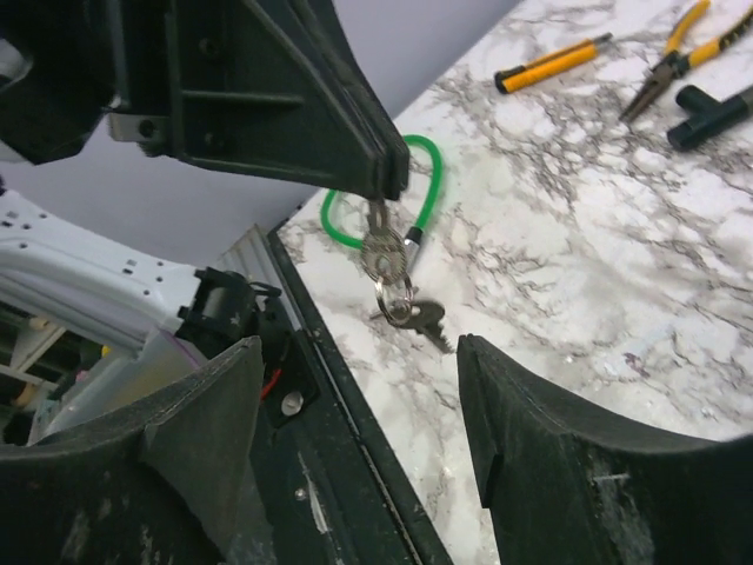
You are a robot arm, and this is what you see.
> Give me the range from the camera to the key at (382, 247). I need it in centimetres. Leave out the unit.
14.5
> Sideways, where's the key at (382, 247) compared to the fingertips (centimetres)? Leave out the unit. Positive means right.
0.7
